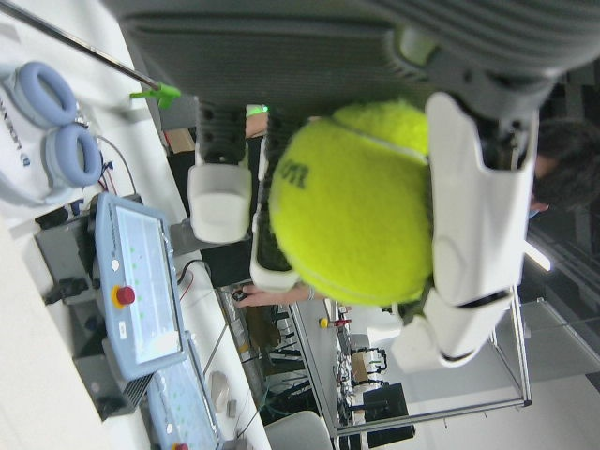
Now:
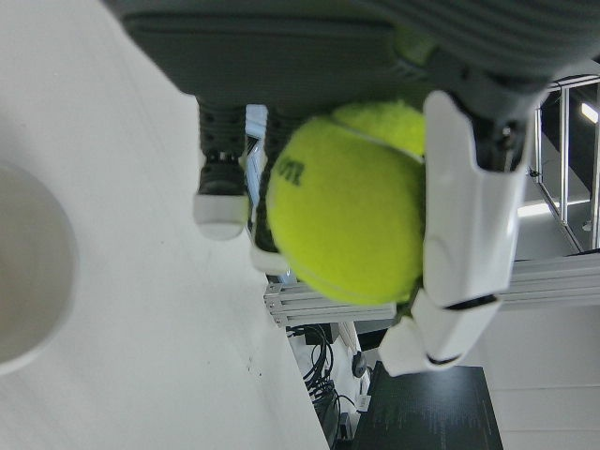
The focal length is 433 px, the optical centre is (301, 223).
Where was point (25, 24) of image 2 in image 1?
out of view
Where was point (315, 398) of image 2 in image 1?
out of view
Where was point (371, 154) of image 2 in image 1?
moved
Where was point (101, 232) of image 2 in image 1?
out of view
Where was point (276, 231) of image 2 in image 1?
moved
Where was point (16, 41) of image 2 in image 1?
out of view
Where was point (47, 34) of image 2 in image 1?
out of view
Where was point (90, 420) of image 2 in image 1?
out of view
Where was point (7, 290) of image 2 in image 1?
out of view
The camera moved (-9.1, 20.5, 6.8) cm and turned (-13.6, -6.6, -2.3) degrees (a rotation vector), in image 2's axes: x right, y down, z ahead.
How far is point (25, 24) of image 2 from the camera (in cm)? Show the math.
In image 1: out of view, so can't triangulate
Depth by eye ≈ 32.6 cm
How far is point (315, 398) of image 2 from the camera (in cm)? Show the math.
In image 1: out of view, so can't triangulate
Depth by eye ≈ 104.4 cm
